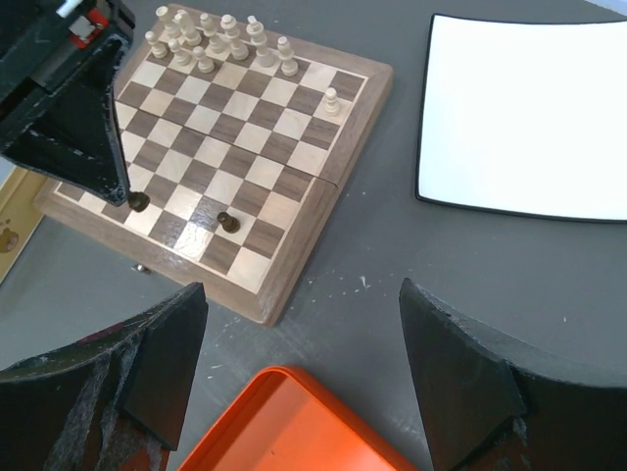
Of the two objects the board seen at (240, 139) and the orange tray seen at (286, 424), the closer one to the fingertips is the orange tray.
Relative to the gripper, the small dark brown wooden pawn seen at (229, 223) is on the left.
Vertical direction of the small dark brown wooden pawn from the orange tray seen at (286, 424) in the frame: up
